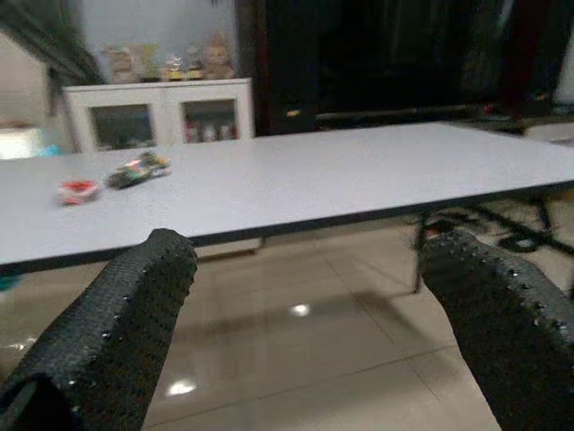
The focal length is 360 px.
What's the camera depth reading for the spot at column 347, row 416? ~86.5 cm
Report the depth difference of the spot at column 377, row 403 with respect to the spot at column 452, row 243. ~79.8 cm
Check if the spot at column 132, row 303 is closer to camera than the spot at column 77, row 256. yep
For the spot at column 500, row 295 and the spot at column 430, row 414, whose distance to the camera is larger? the spot at column 430, row 414
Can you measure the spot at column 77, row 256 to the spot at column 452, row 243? ~42.5 cm
